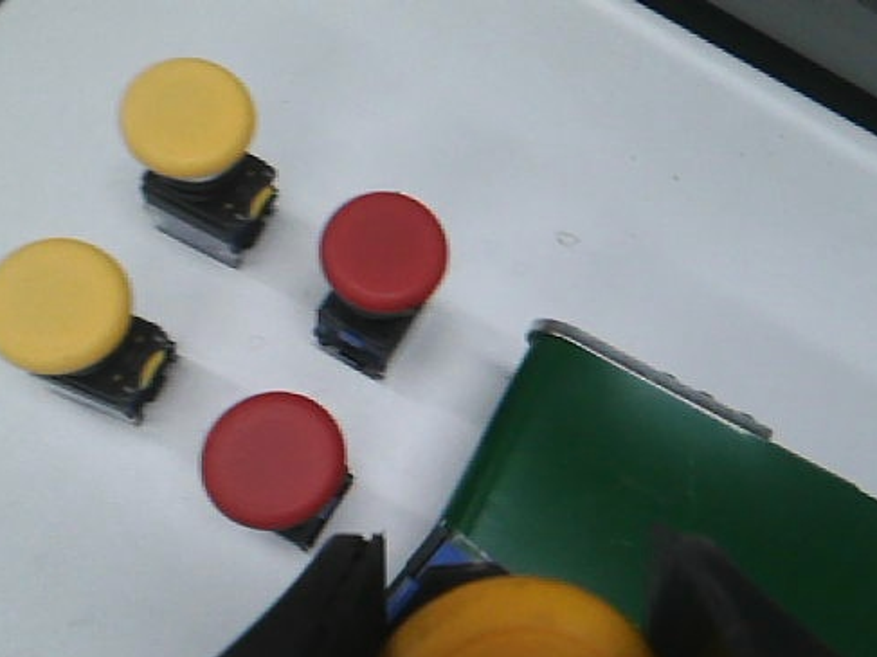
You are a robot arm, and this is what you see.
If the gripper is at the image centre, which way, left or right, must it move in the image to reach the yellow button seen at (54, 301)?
left
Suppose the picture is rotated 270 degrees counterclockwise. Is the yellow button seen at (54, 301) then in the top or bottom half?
top
